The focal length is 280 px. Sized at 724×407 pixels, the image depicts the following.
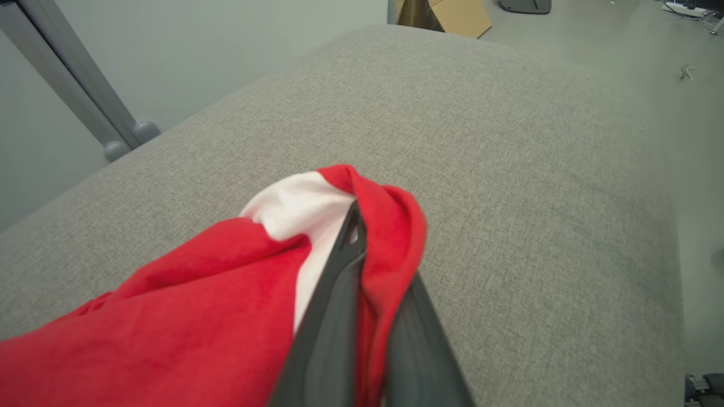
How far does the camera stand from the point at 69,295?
0.490 ft
